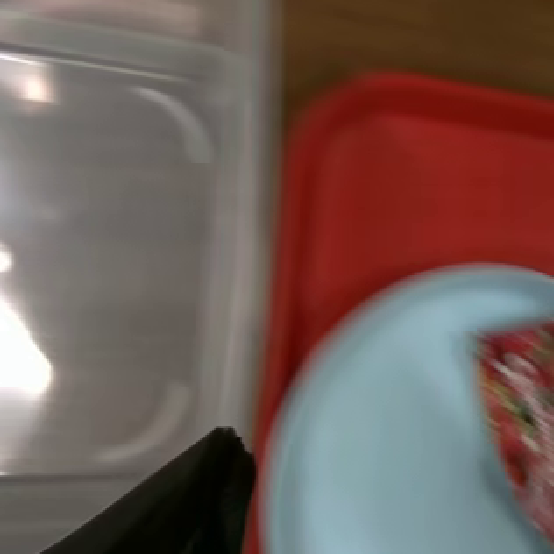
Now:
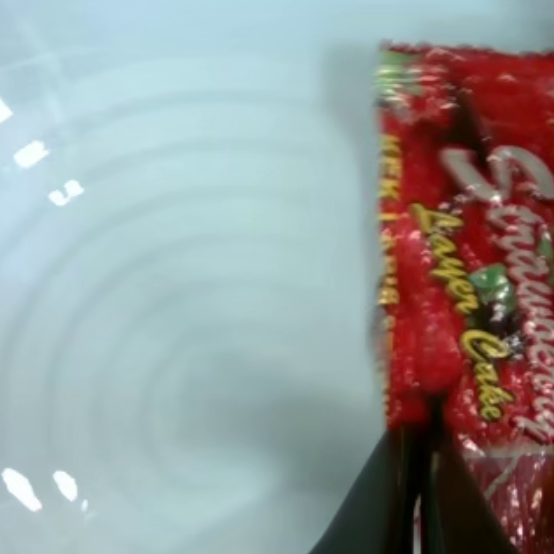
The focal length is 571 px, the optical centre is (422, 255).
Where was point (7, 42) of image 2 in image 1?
[409, 348]
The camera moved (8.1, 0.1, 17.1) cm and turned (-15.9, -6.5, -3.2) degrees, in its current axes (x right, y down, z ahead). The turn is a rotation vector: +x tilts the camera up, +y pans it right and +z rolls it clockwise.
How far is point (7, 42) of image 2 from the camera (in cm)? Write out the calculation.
In image 1: (409, 348)
Lens distortion: too large to triangulate
Depth ≈ 7.9 cm
